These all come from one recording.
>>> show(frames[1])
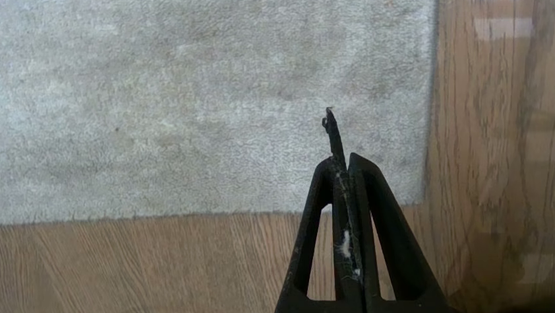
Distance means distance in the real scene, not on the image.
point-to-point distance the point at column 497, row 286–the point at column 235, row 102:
39.7 centimetres
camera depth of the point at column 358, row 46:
41.9 centimetres
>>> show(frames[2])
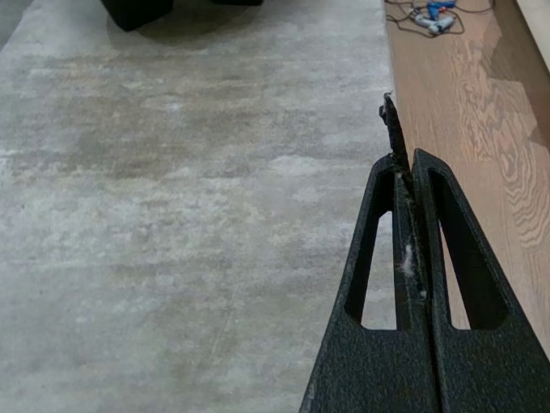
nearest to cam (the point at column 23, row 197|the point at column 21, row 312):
The point at column 21, row 312
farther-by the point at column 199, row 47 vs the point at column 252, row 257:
60.3 centimetres
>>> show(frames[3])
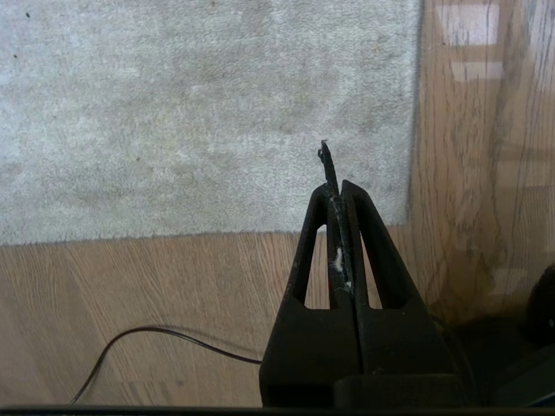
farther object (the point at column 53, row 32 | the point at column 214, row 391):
The point at column 214, row 391
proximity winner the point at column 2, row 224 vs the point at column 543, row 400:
The point at column 543, row 400
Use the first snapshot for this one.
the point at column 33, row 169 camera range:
50.9 centimetres
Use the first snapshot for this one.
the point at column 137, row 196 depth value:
50.4 centimetres
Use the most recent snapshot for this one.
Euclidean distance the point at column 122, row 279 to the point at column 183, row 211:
16.2 centimetres
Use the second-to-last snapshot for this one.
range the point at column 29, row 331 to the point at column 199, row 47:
109.2 centimetres
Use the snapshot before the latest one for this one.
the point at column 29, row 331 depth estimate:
129.2 centimetres
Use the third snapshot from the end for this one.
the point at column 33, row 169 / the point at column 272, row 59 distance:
30.6 centimetres
